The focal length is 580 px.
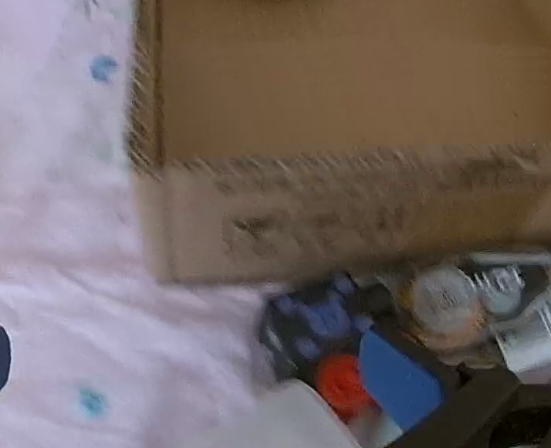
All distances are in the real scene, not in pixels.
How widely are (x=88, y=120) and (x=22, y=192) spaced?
5.1 centimetres

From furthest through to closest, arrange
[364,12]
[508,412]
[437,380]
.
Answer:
1. [364,12]
2. [437,380]
3. [508,412]

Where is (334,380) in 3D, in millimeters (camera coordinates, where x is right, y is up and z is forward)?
(21, -52, 188)

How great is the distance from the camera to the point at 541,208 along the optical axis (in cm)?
21.6

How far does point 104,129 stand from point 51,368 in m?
0.12

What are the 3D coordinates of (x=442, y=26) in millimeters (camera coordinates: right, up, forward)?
(104, 117, 325)

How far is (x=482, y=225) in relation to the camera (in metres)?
0.22

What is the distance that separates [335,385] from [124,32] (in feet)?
0.74

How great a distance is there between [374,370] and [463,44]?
24.2cm

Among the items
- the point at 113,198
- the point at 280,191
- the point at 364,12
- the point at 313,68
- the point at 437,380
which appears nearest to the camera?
the point at 437,380

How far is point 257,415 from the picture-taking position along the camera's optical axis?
19.6 centimetres

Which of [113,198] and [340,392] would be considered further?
[113,198]

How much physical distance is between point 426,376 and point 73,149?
203 mm

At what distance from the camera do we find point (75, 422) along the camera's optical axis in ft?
0.63

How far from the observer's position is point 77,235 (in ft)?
0.76

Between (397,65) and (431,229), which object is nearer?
(431,229)

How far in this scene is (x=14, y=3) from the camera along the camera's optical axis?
0.31 meters

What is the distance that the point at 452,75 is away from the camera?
0.30 m

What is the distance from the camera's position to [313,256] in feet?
0.71

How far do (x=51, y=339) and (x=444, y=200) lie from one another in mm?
156

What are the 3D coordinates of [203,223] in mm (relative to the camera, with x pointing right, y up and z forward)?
(-23, 0, 187)

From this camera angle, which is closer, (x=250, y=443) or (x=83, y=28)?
(x=250, y=443)

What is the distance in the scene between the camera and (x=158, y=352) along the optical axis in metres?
0.21
